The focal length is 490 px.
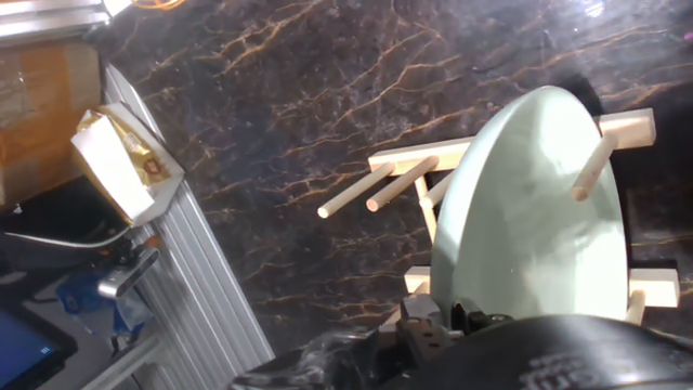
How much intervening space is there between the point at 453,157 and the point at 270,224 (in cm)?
24.4

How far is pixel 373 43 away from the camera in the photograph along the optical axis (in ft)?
1.30

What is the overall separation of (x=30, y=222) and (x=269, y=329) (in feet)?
1.01

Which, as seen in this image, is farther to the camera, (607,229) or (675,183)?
(675,183)

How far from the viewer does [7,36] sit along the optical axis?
0.43m

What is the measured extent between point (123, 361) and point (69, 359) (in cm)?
23.6

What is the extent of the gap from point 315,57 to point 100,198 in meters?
0.39

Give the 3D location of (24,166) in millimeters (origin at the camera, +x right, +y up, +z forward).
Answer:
(-365, 36, 544)

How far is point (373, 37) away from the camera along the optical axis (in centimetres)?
39.3

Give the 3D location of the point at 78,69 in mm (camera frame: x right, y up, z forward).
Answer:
(-302, 141, 539)

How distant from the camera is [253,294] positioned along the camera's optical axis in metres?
0.60

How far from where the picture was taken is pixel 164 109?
1.797 feet

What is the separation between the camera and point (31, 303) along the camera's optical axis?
0.72m

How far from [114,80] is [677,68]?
1.811ft

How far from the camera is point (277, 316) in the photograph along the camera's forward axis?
59.9 centimetres

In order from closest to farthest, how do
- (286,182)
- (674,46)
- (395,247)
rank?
(674,46), (395,247), (286,182)

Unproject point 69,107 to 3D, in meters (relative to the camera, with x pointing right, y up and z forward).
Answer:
(-0.320, 0.102, 0.554)

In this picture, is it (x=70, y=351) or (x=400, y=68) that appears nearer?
(x=400, y=68)

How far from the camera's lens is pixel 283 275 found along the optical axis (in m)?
0.56

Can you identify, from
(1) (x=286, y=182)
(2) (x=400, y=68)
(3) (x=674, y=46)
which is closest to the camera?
(3) (x=674, y=46)

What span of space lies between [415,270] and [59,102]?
0.43m

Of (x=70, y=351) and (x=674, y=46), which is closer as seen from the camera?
(x=674, y=46)

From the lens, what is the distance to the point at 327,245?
50.9 centimetres
